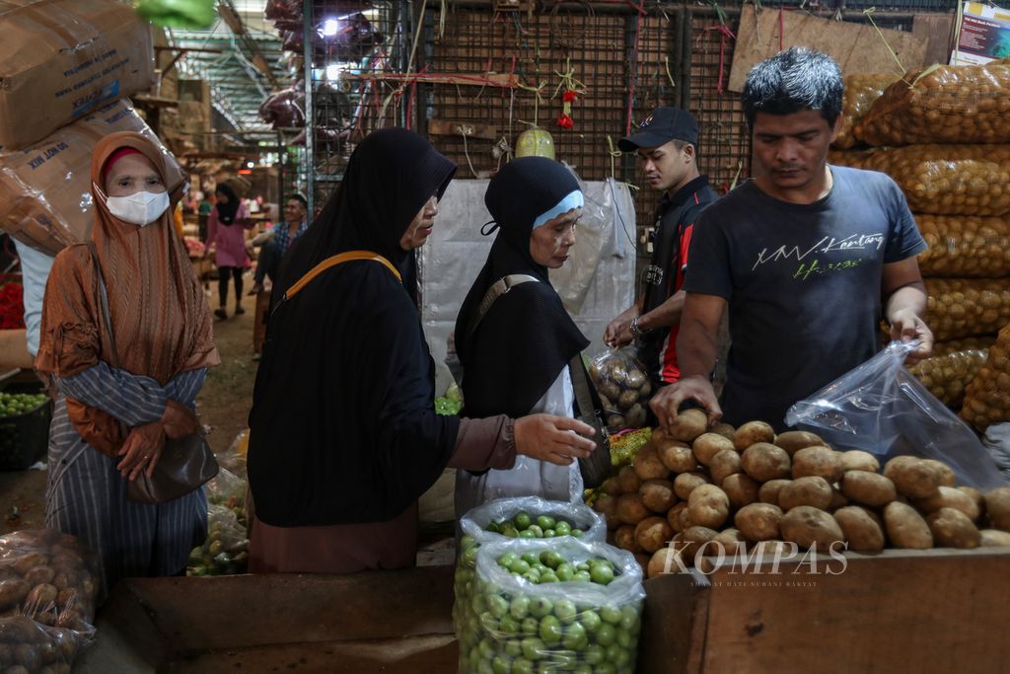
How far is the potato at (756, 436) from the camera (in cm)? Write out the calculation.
Endpoints: (733, 441), (773, 429)
Actual span: about 9.3 cm
Apparent span = sqrt((773 - 733)^2 + (441 - 429)^2) = 42 px
Focal length: about 780 px
Depth = focal length * actual span / apparent span = 780 * 9.3 / 42 = 172.7 cm
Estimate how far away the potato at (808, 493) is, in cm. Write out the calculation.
Endpoints: (778, 495), (833, 493)
Actual span: about 10.5 cm
Apparent span = sqrt((833 - 778)^2 + (495 - 493)^2) = 55 px
Depth = focal length * actual span / apparent span = 780 * 10.5 / 55 = 148.9 cm
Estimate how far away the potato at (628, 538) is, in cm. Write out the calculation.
Endpoints: (633, 524), (633, 552)
Actual span: about 6.8 cm
Apparent span = 552 - 524 = 28 px
Depth = focal length * actual span / apparent span = 780 * 6.8 / 28 = 189.4 cm
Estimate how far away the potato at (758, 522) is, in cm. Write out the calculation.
Endpoints: (734, 518), (782, 518)
Actual span: about 9.1 cm
Apparent span = 782 - 734 = 48 px
Depth = focal length * actual span / apparent span = 780 * 9.1 / 48 = 147.9 cm
